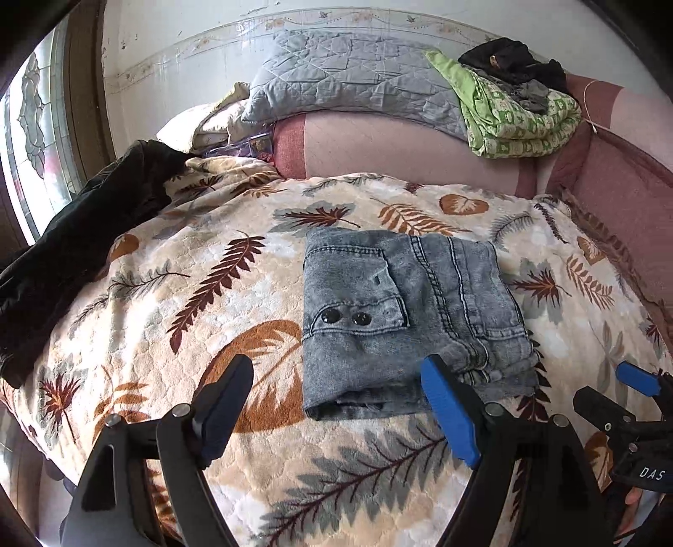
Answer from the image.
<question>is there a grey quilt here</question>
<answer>Yes.</answer>
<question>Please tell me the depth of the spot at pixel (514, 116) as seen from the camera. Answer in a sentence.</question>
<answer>It's roughly 40.0 centimeters from the lens.</answer>
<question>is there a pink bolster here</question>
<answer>Yes.</answer>
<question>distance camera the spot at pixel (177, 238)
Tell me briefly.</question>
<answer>Around 35.0 centimeters.</answer>
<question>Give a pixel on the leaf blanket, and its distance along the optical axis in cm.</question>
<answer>(177, 295), 28.7 centimeters</answer>
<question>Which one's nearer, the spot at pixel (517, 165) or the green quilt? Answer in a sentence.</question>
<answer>It's the green quilt.</answer>
